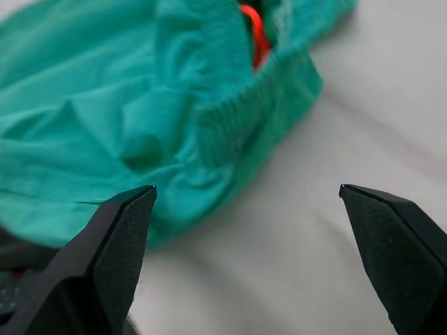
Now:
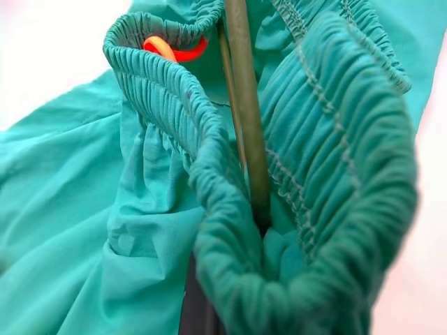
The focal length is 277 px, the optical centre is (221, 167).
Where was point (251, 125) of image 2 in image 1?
moved
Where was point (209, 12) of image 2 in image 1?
out of view
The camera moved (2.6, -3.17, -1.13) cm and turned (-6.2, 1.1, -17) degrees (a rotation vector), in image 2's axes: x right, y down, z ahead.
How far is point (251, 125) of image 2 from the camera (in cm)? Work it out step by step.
In image 1: it moved, so can't triangulate
Depth by eye ≈ 7.7 cm
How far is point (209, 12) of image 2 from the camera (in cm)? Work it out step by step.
In image 1: out of view, so can't triangulate
Depth by eye ≈ 10.7 cm
